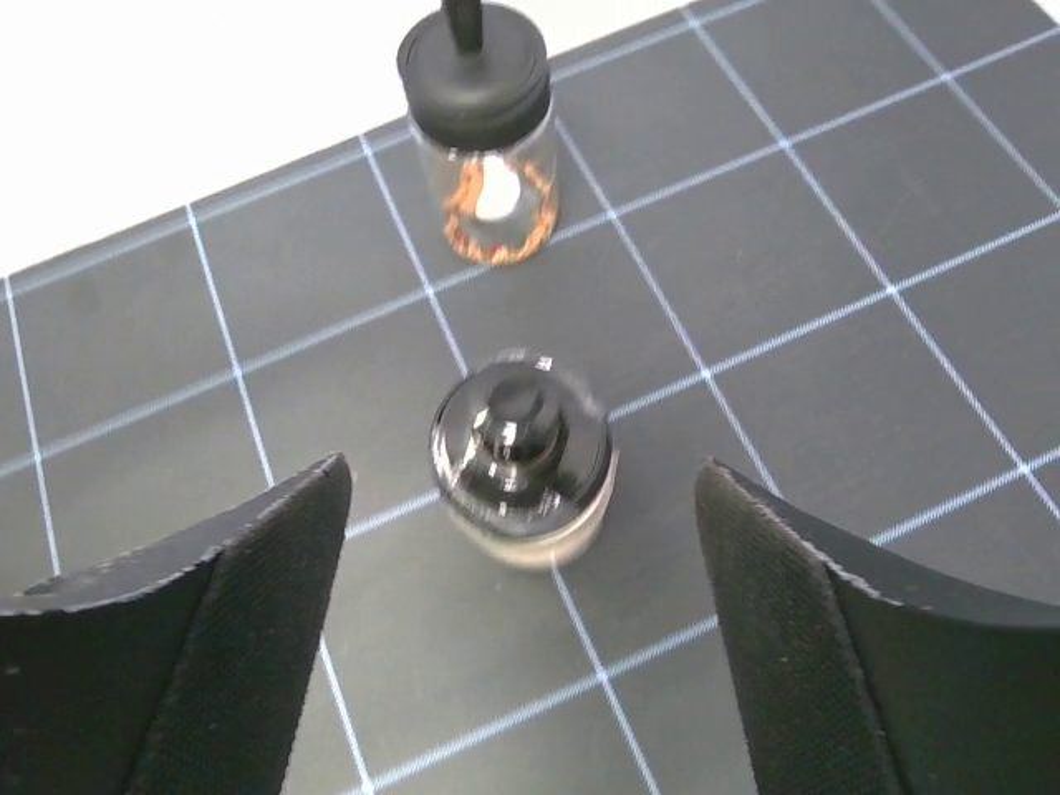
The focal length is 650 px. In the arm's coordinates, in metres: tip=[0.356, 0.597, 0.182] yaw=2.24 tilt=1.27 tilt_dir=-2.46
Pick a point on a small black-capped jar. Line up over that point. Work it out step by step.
Small black-capped jar: at (472, 58)
Spot straight below the gripper: (530, 521)
Offset right in the image ≈ -0.022 m
Offset up in the image ≈ 0.179 m
Image right, in the arm's axes = (cos(yaw), sin(yaw)) = (cos(2.24), sin(2.24)) = (-0.620, 0.784)
Image up, in the arm's axes = (-sin(yaw), cos(yaw)) = (-0.784, -0.620)
Move = offset right × image right + offset up × image up = -0.022 × (-0.620, 0.784) + 0.179 × (-0.784, -0.620) = (-0.127, -0.128) m
Goal = tip + move = (0.356, 0.597) + (-0.127, -0.128) = (0.229, 0.469) m
Distance to move = √((-0.127)² + (-0.128)²) = 0.180 m
Lined up before the move (within 0.02 m)? 0.180 ≥ 0.02, so no
